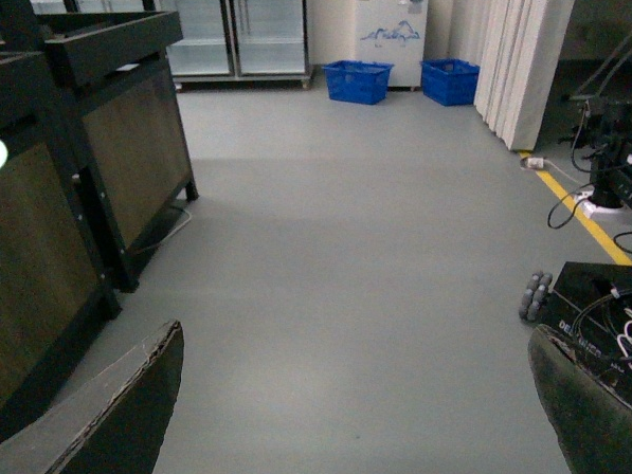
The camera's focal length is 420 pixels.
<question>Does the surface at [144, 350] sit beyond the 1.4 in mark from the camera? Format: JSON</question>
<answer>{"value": true}</answer>
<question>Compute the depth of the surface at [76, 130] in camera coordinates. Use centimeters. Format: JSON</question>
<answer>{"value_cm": 108.4}</answer>
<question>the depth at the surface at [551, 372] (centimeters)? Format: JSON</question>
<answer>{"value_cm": 8.9}</answer>
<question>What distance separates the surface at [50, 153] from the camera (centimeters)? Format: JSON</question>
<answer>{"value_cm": 99.4}</answer>
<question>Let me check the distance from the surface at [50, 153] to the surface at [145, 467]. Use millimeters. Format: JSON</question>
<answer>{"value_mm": 1113}</answer>
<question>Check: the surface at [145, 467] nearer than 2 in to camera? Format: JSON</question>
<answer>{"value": false}</answer>
